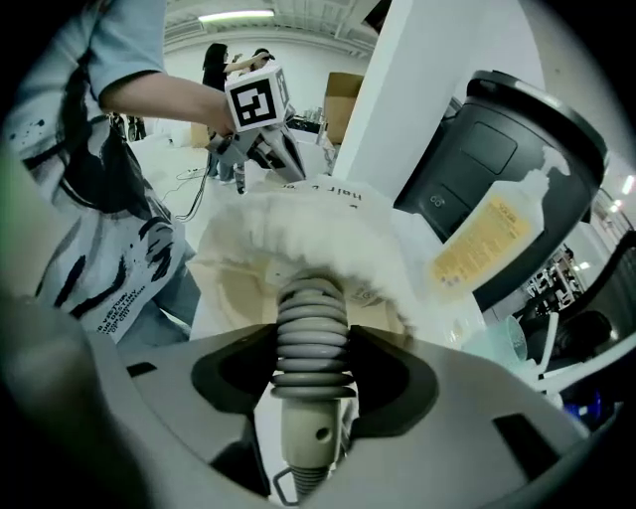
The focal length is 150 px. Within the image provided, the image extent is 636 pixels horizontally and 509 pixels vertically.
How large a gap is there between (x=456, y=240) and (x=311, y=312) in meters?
0.270

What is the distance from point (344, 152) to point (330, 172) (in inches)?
9.53

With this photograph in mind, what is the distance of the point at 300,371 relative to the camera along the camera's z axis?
69 mm

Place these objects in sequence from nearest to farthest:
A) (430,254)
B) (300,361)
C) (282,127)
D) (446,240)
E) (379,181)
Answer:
(300,361) → (282,127) → (430,254) → (446,240) → (379,181)

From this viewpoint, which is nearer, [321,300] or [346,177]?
[321,300]

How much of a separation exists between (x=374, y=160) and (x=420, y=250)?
33.2cm

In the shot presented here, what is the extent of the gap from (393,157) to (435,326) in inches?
19.97

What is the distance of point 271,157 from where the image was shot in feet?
0.688

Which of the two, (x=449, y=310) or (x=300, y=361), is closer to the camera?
(x=300, y=361)

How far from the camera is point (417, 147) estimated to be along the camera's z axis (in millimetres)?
392

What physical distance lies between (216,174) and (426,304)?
230.8 centimetres

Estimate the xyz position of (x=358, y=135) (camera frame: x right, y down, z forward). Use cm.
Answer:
(13.3, -38.0, 40.3)

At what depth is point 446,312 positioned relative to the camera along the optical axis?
22.1cm

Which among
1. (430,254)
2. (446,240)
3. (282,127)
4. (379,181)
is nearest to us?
(282,127)

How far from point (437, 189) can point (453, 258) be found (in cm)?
37.3

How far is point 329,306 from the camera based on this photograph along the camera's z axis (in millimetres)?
88

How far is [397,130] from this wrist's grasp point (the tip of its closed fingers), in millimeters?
563

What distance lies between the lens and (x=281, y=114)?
0.460 ft

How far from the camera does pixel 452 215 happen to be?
1.265ft

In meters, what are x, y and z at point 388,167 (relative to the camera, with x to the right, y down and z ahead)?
(0.249, -0.301, 0.456)

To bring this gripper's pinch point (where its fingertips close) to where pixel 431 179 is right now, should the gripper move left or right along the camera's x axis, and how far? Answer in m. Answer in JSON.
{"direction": "right", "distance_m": 0.426}

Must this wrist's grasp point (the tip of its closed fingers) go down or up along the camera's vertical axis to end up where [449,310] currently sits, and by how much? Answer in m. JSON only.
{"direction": "down", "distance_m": 0.057}

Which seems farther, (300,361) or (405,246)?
(405,246)

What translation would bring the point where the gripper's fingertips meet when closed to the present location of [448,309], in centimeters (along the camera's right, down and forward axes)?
(26.0, 5.6, 11.8)

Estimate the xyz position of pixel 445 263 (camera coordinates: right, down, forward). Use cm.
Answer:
(22.9, 1.9, 21.9)

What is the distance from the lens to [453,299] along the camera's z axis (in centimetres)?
20.8

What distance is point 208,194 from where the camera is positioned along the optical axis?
1.483 meters
